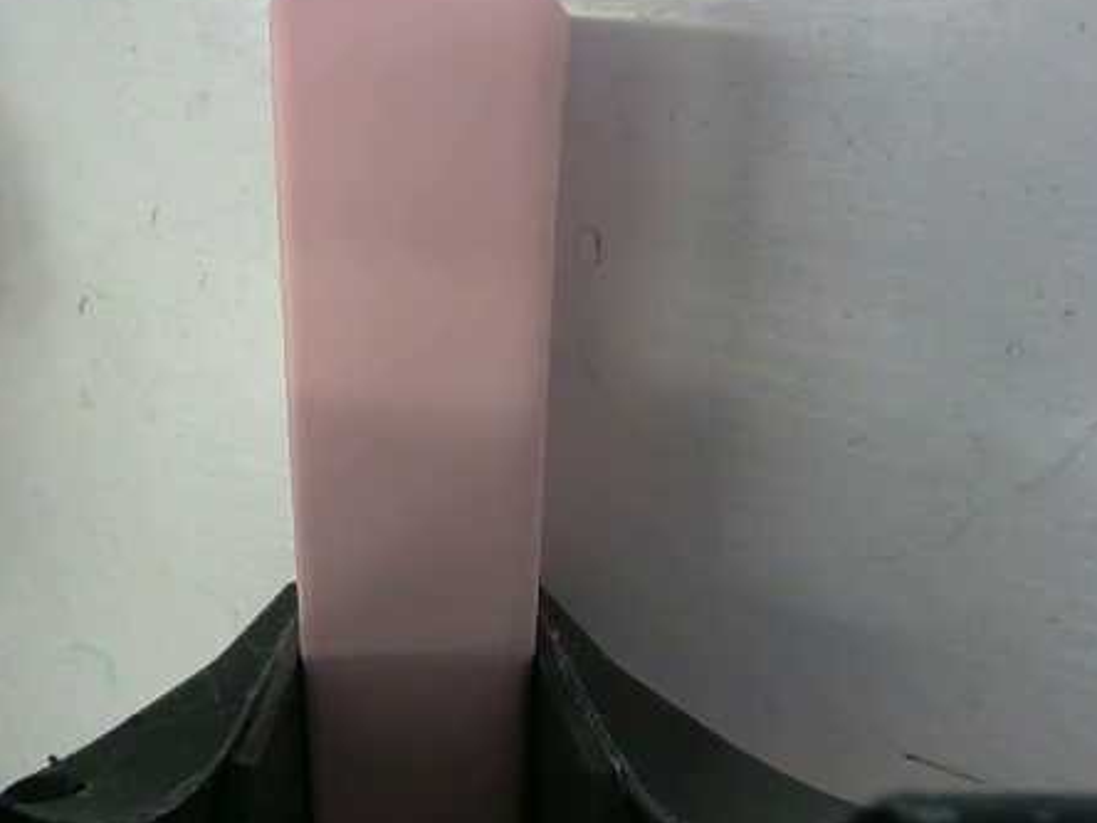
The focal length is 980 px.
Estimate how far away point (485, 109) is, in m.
0.089
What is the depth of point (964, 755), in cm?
12.2
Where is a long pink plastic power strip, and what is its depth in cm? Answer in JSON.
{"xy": [421, 82], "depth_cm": 8.8}
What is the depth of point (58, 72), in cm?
16.1
